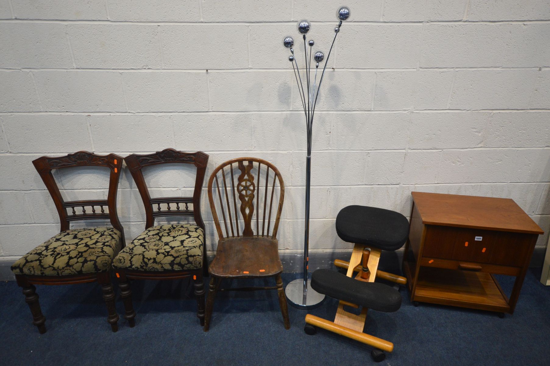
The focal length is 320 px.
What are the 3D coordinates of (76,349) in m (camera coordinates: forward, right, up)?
(1.73, -1.07, -0.90)

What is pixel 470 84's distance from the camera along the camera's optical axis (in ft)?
6.21

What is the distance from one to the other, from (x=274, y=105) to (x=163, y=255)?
105 centimetres

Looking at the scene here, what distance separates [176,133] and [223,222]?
0.66 metres

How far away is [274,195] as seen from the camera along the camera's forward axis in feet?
7.00

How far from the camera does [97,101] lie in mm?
1875

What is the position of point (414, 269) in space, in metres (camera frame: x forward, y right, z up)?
(2.20, 0.96, -0.59)

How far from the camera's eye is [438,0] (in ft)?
5.66

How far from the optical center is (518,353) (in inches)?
66.4

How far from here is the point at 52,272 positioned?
1.68 metres

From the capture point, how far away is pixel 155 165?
202cm

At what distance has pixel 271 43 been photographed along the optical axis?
1.79 metres

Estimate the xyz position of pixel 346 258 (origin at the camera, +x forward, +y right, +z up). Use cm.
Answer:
(234, 52, -55)

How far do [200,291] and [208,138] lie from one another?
90cm

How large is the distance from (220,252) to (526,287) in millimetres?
2050

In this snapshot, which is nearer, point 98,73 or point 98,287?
point 98,73

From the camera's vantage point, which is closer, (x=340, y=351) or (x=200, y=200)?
(x=340, y=351)

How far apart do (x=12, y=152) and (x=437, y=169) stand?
105 inches

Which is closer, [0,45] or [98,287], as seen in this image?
[0,45]

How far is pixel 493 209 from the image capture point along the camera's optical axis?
1.90 m

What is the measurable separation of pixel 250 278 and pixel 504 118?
1.80 meters
